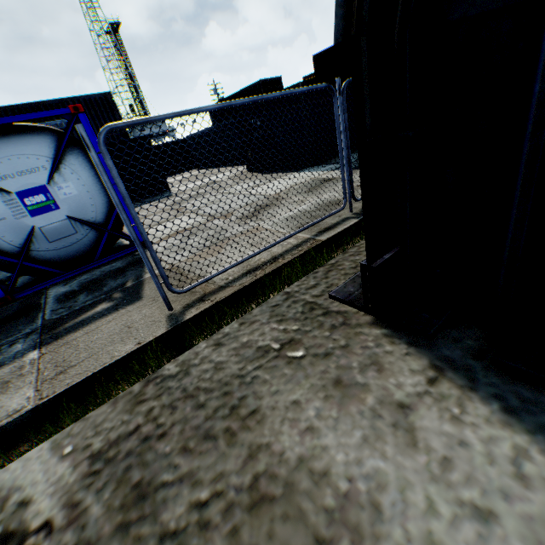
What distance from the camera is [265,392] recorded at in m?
1.54

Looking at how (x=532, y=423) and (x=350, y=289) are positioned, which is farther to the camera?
(x=350, y=289)

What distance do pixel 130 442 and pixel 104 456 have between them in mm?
134

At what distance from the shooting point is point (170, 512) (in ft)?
3.70

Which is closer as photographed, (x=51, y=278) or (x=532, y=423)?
(x=532, y=423)

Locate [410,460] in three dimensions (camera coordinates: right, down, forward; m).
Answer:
(0.55, 0.75, 1.09)

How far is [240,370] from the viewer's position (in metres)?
1.72

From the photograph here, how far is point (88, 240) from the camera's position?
6.05m

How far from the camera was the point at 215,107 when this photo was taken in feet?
10.8

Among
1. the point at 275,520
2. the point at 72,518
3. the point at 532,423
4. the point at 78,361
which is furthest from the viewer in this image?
the point at 78,361

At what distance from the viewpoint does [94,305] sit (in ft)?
14.1

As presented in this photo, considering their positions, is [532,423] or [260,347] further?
[260,347]

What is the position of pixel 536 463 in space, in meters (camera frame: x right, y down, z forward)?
(0.96, 0.70, 0.99)

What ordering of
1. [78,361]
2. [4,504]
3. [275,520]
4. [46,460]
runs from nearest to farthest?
[275,520] → [4,504] → [46,460] → [78,361]

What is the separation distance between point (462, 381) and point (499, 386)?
0.14m

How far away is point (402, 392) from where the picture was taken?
1351 mm

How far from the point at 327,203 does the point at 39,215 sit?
5.94 m

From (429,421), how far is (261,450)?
76 centimetres

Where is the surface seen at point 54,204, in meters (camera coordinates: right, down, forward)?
(-4.37, -1.35, 5.45)

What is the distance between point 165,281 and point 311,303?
2105mm

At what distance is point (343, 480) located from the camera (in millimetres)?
1085

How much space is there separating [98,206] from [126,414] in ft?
18.9

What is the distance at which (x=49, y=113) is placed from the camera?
201 inches
